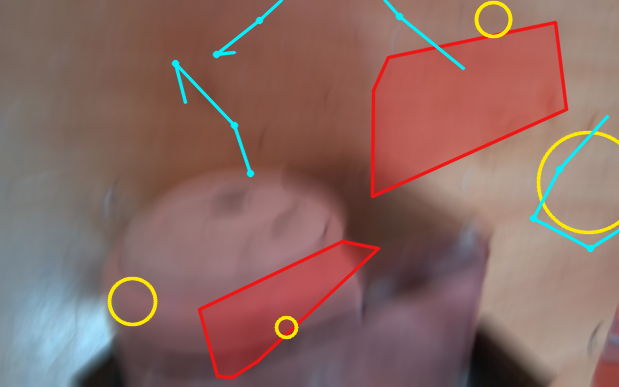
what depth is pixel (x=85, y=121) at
Approximately 8.5 cm.

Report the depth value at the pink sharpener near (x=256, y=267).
Approximately 6.5 cm.

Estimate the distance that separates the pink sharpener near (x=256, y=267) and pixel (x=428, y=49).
Approximately 9.9 cm.

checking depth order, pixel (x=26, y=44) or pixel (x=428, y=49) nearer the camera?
Pixel (x=26, y=44).

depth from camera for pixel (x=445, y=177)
Approximately 14.1 cm.

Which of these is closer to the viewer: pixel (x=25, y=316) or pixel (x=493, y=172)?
Pixel (x=25, y=316).

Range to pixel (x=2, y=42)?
Approximately 7.3 cm.

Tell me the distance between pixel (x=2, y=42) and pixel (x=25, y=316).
Approximately 7.0 cm.

